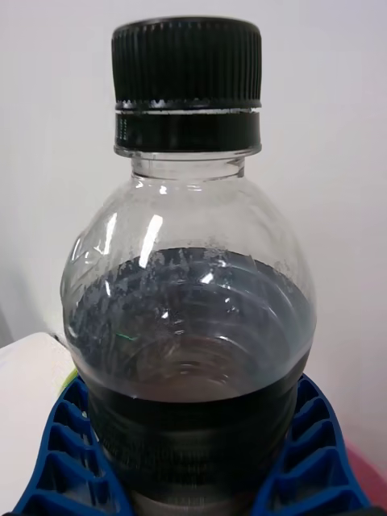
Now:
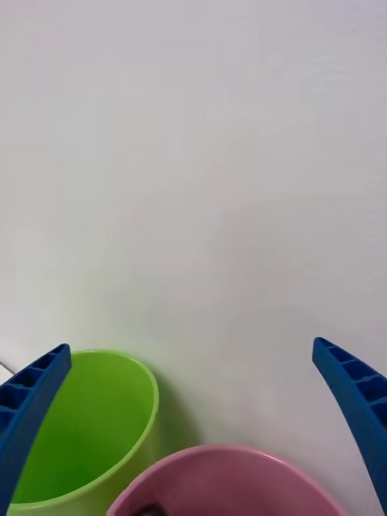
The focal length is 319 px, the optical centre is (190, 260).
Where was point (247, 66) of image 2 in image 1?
[305, 88]
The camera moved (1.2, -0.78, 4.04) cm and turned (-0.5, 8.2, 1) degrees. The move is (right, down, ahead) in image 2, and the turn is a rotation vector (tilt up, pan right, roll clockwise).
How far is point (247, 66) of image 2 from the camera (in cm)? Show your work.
Same point in image 1: (305, 88)
Lens distortion: small
Corrected for the turn = (305, 88) rotated by (0.5, -8.2, -1) degrees = (253, 90)
Disparity in y = 90 - 66 = 24 px
Pixels from centre = 90 - 260 = -170 px
Depth = (focal length * move down - pixels from centre * move ahead) / disparity = (319 * (-0.78) - (-170) * 4.04) / 24 = (-248.82 - (-686.8)) / 24 = 437.98 / 24 = 18.2 cm
